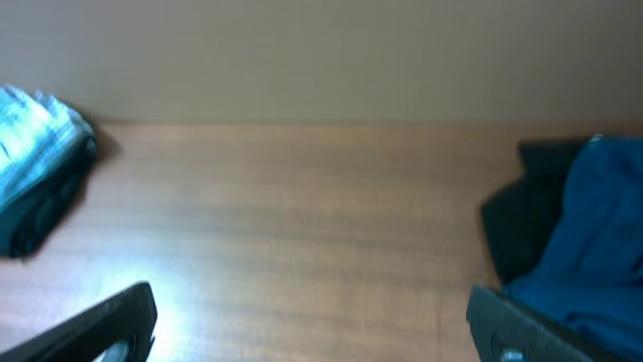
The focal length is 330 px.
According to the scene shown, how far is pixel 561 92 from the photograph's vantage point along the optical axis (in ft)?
1.561

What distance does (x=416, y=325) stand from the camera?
363mm

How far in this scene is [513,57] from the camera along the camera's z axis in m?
0.444

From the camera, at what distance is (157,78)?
21.54 inches

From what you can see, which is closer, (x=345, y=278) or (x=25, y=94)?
(x=345, y=278)

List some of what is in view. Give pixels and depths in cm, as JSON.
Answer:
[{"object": "shirt", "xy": [593, 231], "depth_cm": 37.2}]

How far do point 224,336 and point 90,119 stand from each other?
538 mm

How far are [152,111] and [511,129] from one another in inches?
25.05

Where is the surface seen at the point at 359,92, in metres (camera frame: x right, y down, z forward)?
(0.065, -0.141, 0.521)

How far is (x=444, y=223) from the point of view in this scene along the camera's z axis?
0.436 meters

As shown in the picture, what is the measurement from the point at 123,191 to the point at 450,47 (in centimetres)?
55.0

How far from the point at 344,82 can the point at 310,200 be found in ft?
0.627

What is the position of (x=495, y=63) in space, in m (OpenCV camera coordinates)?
(0.249, -0.163, 0.454)

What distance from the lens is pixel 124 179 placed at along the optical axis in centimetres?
55.2

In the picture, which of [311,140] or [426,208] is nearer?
[426,208]

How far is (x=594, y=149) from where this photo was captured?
445mm

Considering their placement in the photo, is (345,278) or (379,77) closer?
(345,278)

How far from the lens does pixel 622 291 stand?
11.20 inches
